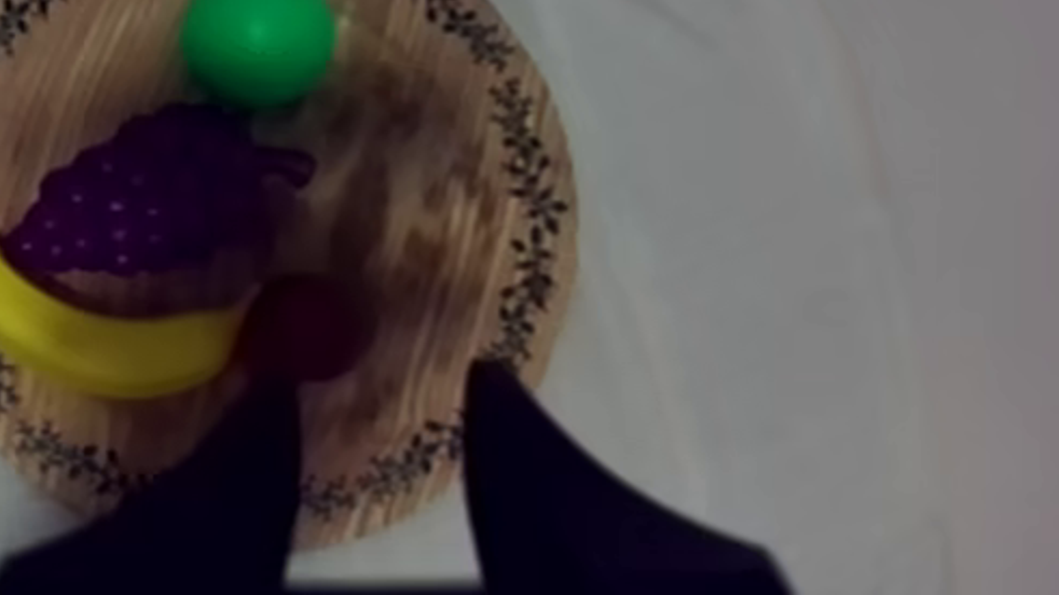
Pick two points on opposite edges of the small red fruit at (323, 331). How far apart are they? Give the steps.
Actual size ≈ 5.1 cm
Edges: (245, 324), (369, 336)
Apparent size = sqrt((369 - 245)^2 + (336 - 324)^2) = 125 px
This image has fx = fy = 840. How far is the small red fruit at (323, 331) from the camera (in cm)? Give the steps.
Depth = focal length * actual size / apparent size = 840 * 5.1 / 125 = 34.3 cm
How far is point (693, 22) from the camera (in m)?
0.443
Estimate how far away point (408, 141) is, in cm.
38.8
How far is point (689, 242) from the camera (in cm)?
42.1
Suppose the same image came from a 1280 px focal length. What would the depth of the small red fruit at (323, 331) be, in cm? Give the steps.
Depth = focal length * actual size / apparent size = 1280 * 5.1 / 125 = 52.2 cm
